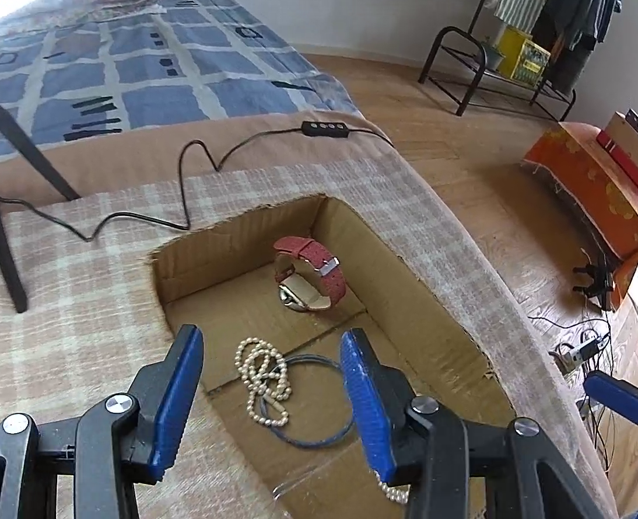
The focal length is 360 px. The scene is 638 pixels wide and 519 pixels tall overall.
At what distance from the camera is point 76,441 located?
0.185ft

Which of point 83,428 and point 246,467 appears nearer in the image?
point 83,428

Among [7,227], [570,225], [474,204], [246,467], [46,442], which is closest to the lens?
[46,442]

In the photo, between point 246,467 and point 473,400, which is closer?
point 246,467

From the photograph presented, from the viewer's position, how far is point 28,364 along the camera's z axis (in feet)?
0.624

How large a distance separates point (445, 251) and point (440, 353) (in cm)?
14.9

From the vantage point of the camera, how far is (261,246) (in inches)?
11.30

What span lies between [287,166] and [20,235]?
0.294 metres

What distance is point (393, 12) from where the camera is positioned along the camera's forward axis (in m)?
1.507

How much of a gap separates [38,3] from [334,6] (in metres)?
1.278

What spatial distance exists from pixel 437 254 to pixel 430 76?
1809mm

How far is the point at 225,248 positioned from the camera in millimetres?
262

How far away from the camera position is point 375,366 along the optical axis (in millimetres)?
100

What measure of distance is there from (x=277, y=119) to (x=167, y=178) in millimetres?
189

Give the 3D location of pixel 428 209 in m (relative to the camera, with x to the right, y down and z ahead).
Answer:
(0.133, -0.058, 0.419)

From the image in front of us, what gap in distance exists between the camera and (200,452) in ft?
0.663

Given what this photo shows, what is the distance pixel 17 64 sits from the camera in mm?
438

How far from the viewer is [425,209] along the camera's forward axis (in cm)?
41.9

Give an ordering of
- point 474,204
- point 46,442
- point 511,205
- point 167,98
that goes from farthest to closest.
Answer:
1. point 511,205
2. point 474,204
3. point 167,98
4. point 46,442

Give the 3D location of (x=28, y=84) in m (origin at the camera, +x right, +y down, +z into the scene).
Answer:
(-0.483, -0.299, 0.407)

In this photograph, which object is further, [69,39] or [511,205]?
[511,205]

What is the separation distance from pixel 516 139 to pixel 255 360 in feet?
6.345

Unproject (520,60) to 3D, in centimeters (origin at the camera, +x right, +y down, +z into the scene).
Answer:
(115.4, -105.3, 153.2)
